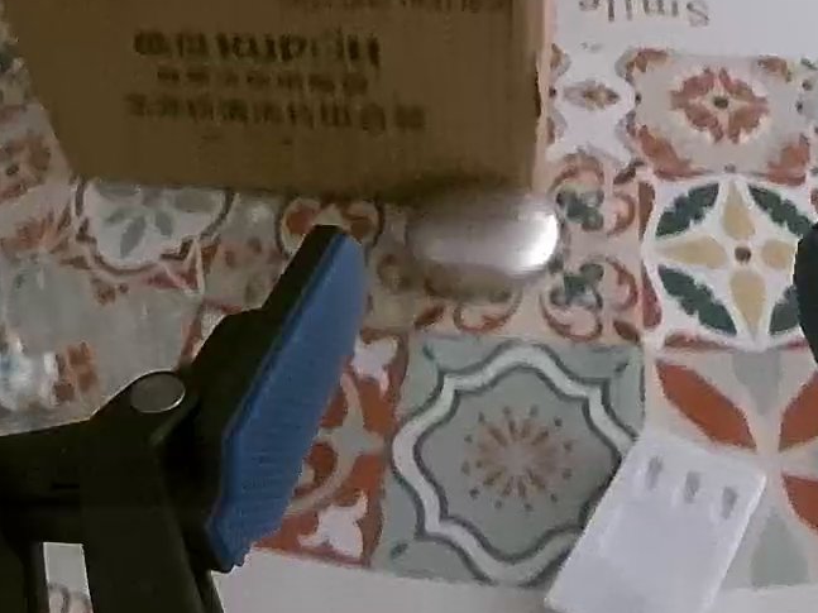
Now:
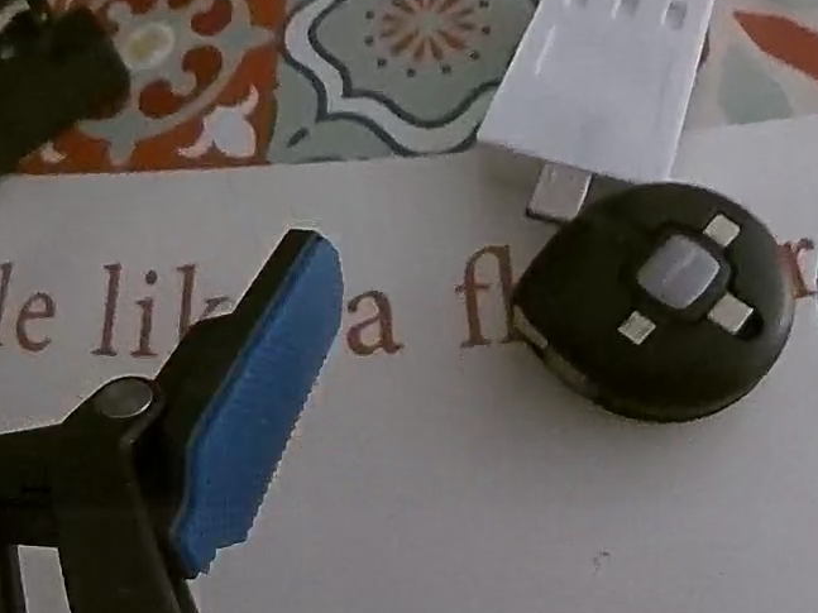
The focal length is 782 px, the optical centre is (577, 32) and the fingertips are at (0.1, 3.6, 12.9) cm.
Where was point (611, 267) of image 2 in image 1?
out of view
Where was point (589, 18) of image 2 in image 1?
[653, 502]
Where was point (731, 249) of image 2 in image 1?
out of view
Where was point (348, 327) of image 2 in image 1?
out of view
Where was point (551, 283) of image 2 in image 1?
out of view
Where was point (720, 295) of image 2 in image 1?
out of view
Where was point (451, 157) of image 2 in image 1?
[522, 591]
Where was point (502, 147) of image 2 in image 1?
out of view
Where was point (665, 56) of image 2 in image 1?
[709, 543]
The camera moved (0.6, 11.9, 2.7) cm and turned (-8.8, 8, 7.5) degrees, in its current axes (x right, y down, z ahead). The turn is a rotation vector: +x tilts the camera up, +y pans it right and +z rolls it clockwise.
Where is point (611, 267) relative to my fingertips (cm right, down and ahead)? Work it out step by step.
In image 1: out of view, so can't triangulate
Depth by eye: about 15.4 cm
Right of the camera: about 0.7 cm
Down from the camera: about 4.8 cm
Offset = (right, down, depth) - fingertips = (0.7, 4.8, 15.4) - (0.1, 3.6, 12.9) = (0.6, 1.2, 2.5) cm
Would closing now pinch that exact spot? no
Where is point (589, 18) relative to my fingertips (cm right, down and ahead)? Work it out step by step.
In image 1: (653, 502)
Lens distortion: too large to triangulate
Depth by eye: about 21.8 cm
Right of the camera = (x - centre x) * depth / focal length = (589 - 577) * 21.8 / 782 = 0.3 cm
Down from the camera = (y - centre y) * depth / focal length = (18 - 32) * 21.8 / 782 = -0.4 cm
Offset = (right, down, depth) - fingertips = (0.3, -0.4, 21.8) - (0.1, 3.6, 12.9) = (0.2, -4.0, 8.9) cm
Would closing now pinch that exact spot? no
